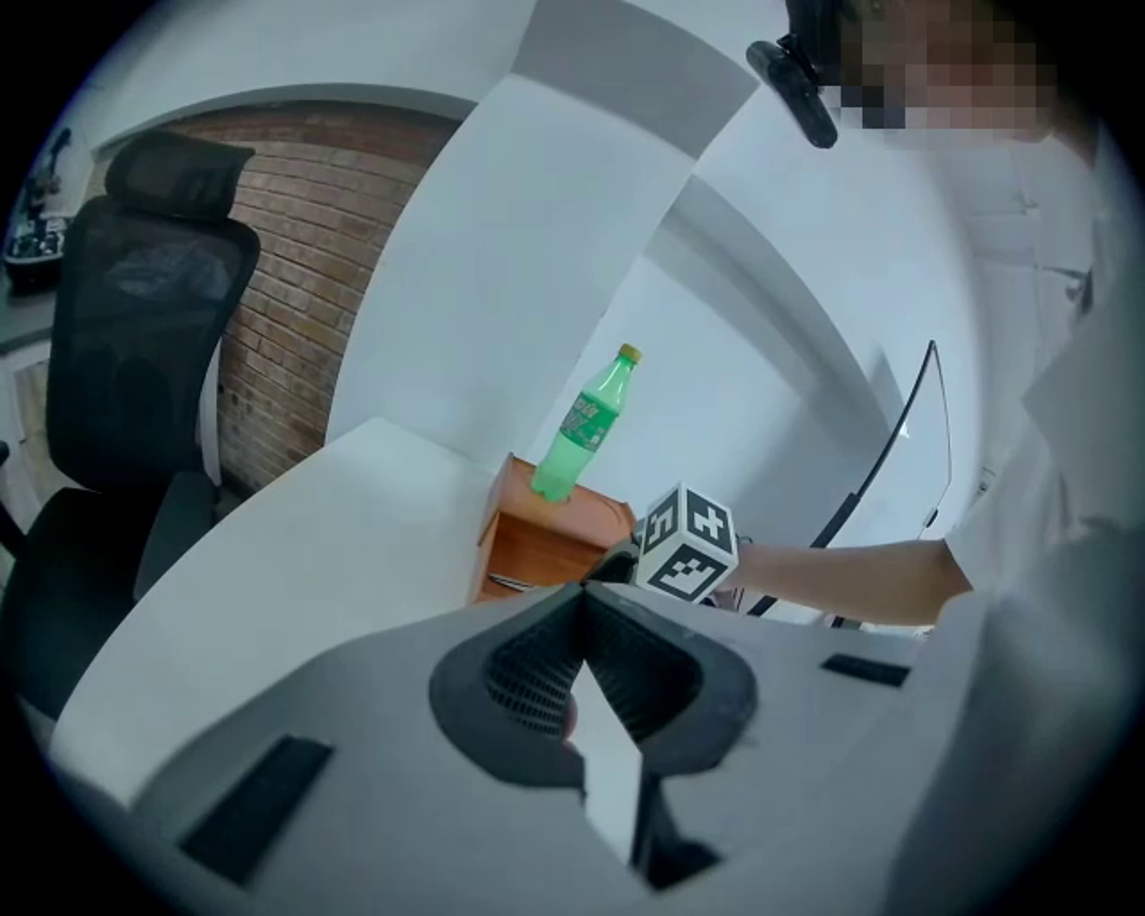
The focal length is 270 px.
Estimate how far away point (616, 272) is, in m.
0.41
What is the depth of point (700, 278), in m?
0.58
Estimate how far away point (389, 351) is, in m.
0.41
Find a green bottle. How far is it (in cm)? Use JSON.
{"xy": [602, 399], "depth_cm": 33.5}
